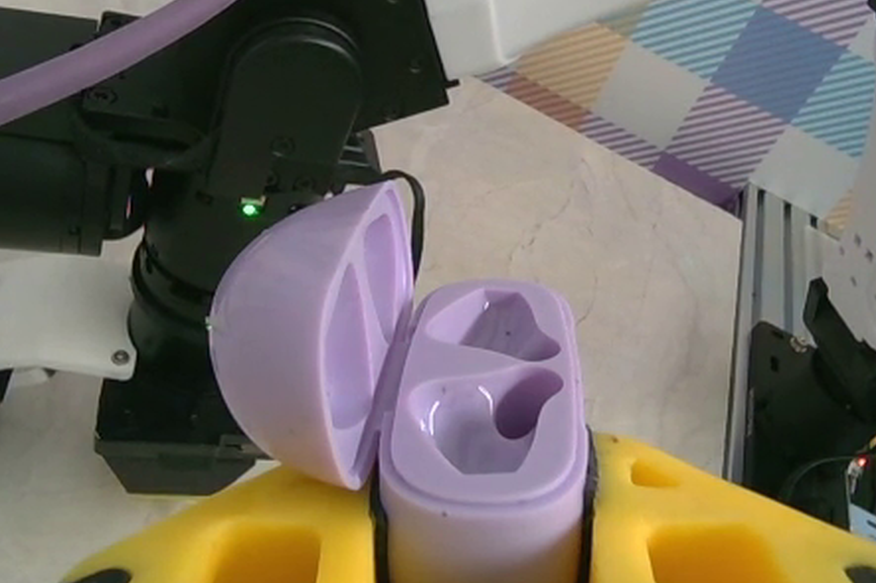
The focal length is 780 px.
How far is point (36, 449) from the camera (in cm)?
35.0
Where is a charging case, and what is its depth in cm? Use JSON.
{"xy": [481, 489], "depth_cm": 6.6}
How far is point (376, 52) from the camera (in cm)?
20.3
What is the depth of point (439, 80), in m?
0.215
